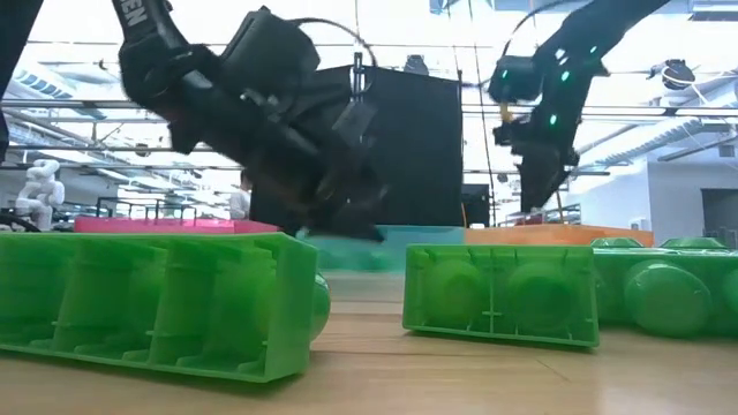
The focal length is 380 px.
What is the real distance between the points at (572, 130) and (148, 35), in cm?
51.3
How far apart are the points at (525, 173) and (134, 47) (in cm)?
47.1
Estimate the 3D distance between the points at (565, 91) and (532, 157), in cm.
11.3
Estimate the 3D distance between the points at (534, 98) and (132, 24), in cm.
51.8
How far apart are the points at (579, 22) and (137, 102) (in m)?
0.523
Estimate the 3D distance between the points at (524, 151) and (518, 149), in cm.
0.8
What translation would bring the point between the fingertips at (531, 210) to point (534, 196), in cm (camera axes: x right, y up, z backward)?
-1.6, 2.0, 4.9
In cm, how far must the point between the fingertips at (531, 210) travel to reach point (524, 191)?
5.7
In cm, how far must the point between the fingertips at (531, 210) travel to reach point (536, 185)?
6.6
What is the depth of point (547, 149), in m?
0.465
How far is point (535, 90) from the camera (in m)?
0.542
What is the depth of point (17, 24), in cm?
38.8
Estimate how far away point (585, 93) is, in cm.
50.9
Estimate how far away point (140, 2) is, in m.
0.349
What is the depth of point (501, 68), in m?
0.558
